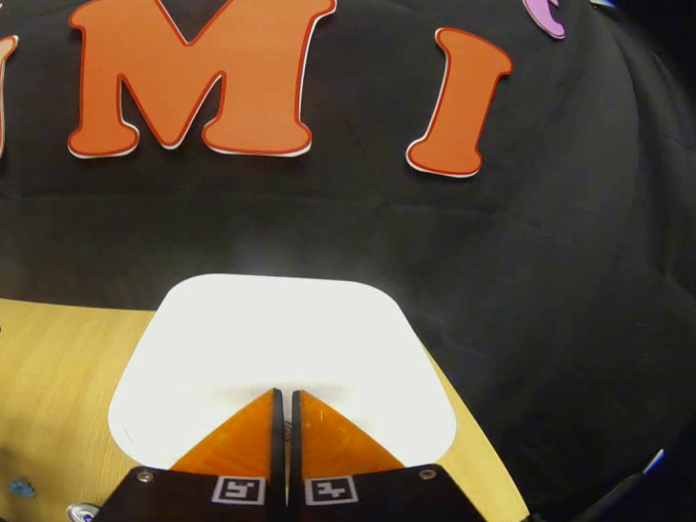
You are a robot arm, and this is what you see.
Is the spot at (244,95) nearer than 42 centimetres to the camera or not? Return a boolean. true
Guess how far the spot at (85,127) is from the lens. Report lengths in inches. 10.0
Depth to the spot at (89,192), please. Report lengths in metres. 0.320
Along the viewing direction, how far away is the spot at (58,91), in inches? 8.0
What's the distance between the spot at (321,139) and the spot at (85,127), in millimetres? 328
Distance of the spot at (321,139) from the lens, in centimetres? 37.6
